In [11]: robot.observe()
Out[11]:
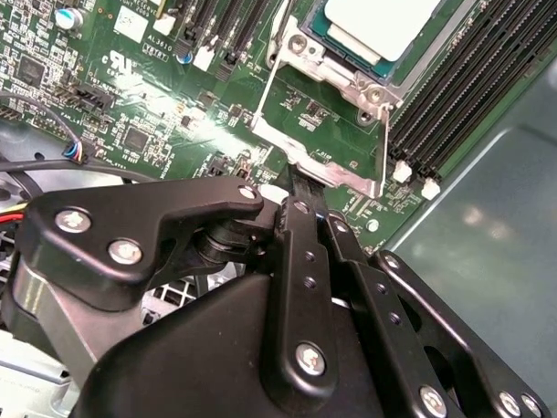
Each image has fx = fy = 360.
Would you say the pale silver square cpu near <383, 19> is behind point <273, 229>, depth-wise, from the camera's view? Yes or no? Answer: Yes
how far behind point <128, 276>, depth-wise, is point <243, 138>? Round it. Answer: The extra depth of point <243, 138> over point <128, 276> is 13 centimeters.
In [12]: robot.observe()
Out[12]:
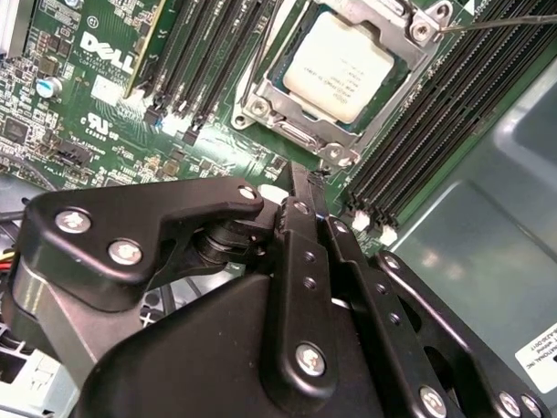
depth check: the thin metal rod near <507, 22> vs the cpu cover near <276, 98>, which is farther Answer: In this photo, of the thin metal rod near <507, 22> and the cpu cover near <276, 98>, the more distant one is the cpu cover.
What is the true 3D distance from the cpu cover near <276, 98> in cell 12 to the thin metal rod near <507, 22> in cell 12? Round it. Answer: The vector from the cpu cover near <276, 98> in cell 12 to the thin metal rod near <507, 22> in cell 12 has a length of 10 centimeters.
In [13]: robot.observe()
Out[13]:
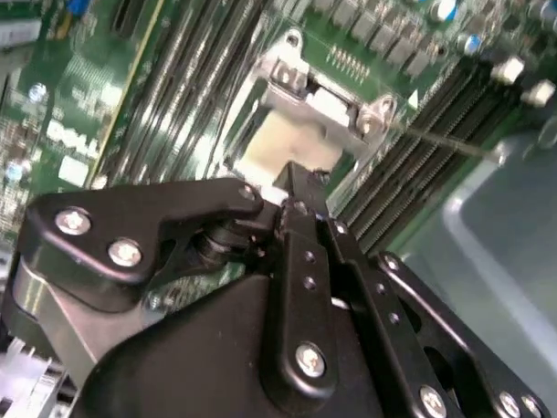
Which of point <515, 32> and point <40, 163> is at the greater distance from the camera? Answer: From the camera's viewpoint, the farther of point <515, 32> and point <40, 163> is point <40, 163>.
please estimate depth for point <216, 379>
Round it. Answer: From where the picture was taken, point <216, 379> is about 6 centimeters away.
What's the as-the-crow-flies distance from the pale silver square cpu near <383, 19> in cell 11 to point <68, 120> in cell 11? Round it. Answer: The 3D distance between the pale silver square cpu near <383, 19> in cell 11 and point <68, 120> in cell 11 comes to 17 centimeters.
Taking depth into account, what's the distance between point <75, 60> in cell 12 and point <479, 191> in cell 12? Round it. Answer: As the crow flies, point <75, 60> in cell 12 to point <479, 191> in cell 12 is 21 centimeters.
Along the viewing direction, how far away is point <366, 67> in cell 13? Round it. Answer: Along the camera's viewing axis, point <366, 67> in cell 13 is 17 centimeters out.
